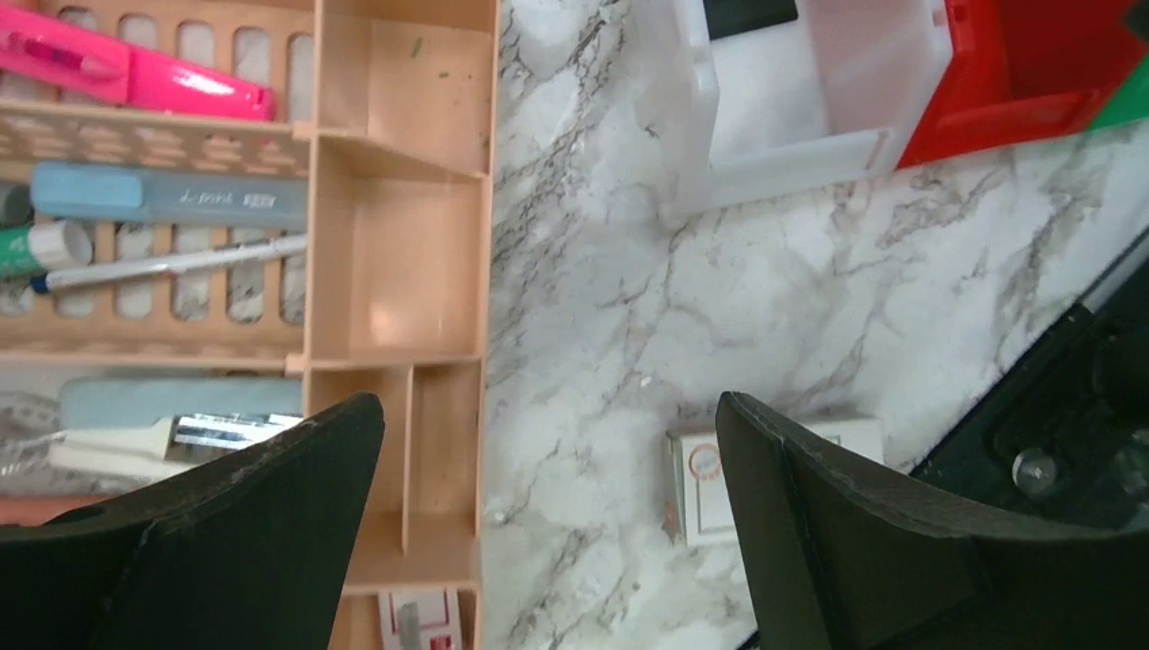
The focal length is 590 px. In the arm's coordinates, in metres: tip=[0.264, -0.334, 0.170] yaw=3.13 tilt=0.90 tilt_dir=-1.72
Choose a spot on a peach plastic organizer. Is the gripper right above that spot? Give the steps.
Peach plastic organizer: pixel (389, 152)
Spot straight below the gripper: (513, 373)
Error right in the image ≈ -0.051 m
Error up in the image ≈ 0.088 m
Image right, in the arm's axes = (cos(yaw), sin(yaw)) = (cos(3.13), sin(3.13)) = (-1.000, 0.012)
Image up, in the arm's axes = (-sin(yaw), cos(yaw)) = (-0.012, -1.000)
Move = error right × image right + error up × image up = -0.051 × (-1.000, 0.012) + 0.088 × (-0.012, -1.000) = (0.050, -0.089) m
Goal = tip + move = (0.264, -0.334) + (0.050, -0.089) = (0.314, -0.423) m
Distance to move = √(0.050² + (-0.089)²) = 0.102 m
Lined up (within 0.02 m)? 0.102 ≥ 0.02, so no
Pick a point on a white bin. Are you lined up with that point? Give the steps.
White bin: pixel (827, 77)
Spot straight below the gripper: (513, 373)
Error right in the image ≈ 0.171 m
Error up in the image ≈ 0.161 m
Image right, in the arm's axes = (cos(yaw), sin(yaw)) = (cos(3.13), sin(3.13)) = (-1.000, 0.012)
Image up, in the arm's axes = (-sin(yaw), cos(yaw)) = (-0.012, -1.000)
Move = error right × image right + error up × image up = 0.171 × (-1.000, 0.012) + 0.161 × (-0.012, -1.000) = (-0.173, -0.159) m
Goal = tip + move = (0.264, -0.334) + (-0.173, -0.159) = (0.091, -0.493) m
Distance to move = √((-0.173)² + (-0.159)²) = 0.235 m
Lined up (within 0.02 m)? 0.235 ≥ 0.02, so no
